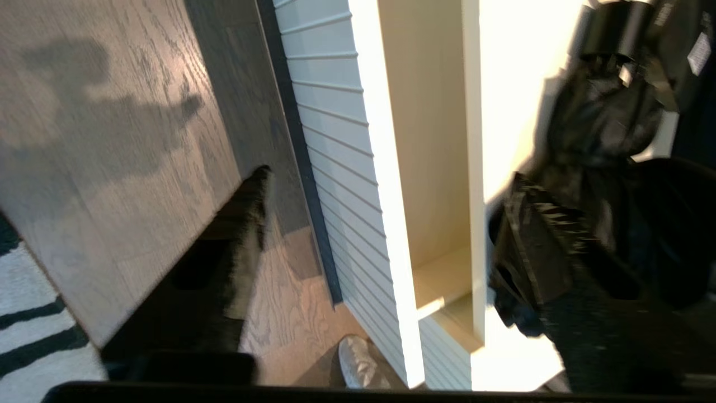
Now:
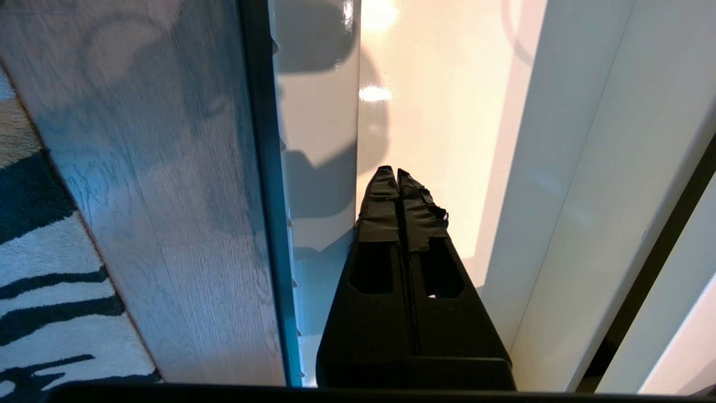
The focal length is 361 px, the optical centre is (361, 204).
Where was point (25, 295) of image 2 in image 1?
out of view
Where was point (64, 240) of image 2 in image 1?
[13, 275]
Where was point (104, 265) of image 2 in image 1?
[59, 295]
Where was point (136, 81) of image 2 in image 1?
[65, 103]
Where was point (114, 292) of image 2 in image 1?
[74, 322]
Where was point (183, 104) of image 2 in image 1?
[114, 117]
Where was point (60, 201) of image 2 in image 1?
[3, 234]
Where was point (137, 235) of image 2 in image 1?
[90, 255]
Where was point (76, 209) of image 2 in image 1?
[21, 240]
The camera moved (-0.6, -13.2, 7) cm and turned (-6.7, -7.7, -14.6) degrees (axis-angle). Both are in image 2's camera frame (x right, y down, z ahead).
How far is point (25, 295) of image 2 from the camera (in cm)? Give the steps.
In image 1: out of view, so can't triangulate
Estimated depth ≈ 52.8 cm
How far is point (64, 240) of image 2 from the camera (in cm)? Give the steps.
In image 1: (13, 275)
Lens distortion: small
With the camera's turn undone = (13, 275) rotated by (6.7, 7.7, 14.6) degrees = (96, 153)
Disparity in y = 153 − 240 = -87 px
Pixels from centre = 153 − 204 = -51 px
Depth = (focal length × move down − pixels from centre × move ahead) / disparity = (361 × (-13.2) − (-51) × 7) / (-87) = (-4765.2 − (-357)) / (-87) = -4408.2 / (-87) = 50.7 cm
